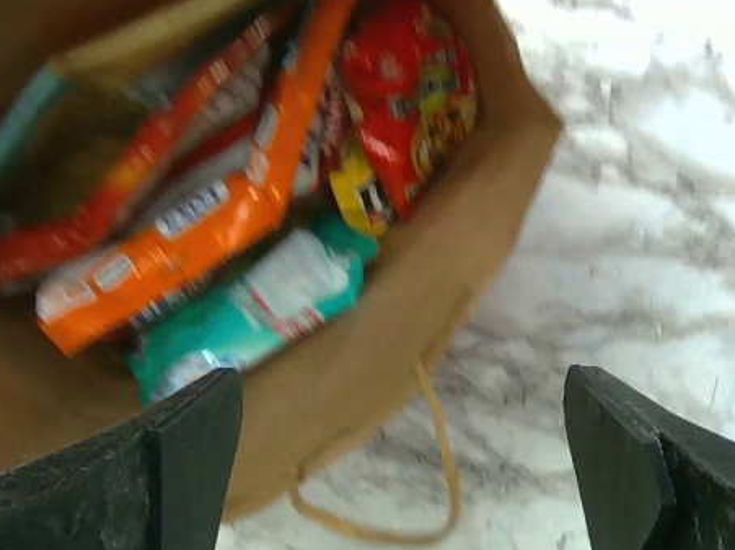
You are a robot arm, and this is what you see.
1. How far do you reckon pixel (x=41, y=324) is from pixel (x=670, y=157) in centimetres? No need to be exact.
41
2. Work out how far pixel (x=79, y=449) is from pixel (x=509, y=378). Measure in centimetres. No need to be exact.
35
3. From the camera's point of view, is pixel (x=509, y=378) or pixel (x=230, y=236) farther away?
pixel (x=509, y=378)
